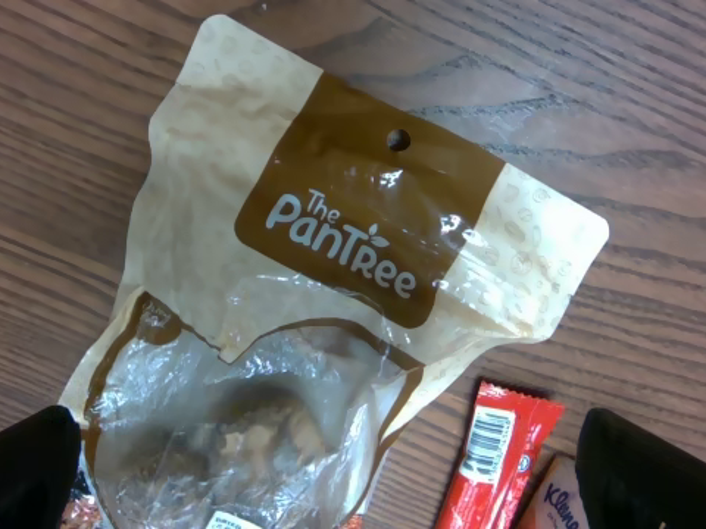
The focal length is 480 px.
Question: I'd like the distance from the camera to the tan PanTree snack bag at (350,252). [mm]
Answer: Approximately 154mm.

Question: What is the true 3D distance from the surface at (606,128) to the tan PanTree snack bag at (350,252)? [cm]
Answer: Straight line: 10.0cm.

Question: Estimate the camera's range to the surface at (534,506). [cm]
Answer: Roughly 20.5cm from the viewpoint.

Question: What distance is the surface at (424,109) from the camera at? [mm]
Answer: The surface at (424,109) sits about 167mm away.

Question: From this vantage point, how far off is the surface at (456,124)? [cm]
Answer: The camera is 16.9cm from the surface at (456,124).

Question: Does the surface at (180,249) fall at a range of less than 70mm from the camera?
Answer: nope

